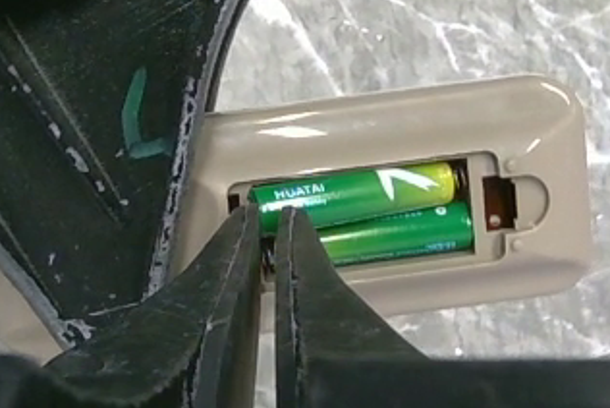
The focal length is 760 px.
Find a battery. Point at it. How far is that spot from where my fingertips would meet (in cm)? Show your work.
Where the fingertips would meet: at (268, 227), depth ≈ 14.9 cm
Battery: at (348, 196), depth ≈ 15.5 cm
Ahead = object depth - fingertip depth = 15.5 - 14.9 = 0.6 cm
Right of the fingertips ≈ 1.6 cm
Down from the fingertips ≈ -0.6 cm
Distance = √(ahead² + right² + down²) = √(0.6² + 1.6² + (-0.6)²) = 1.8 cm
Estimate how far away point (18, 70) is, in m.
0.13
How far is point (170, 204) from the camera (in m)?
0.14
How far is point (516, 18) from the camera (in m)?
0.44
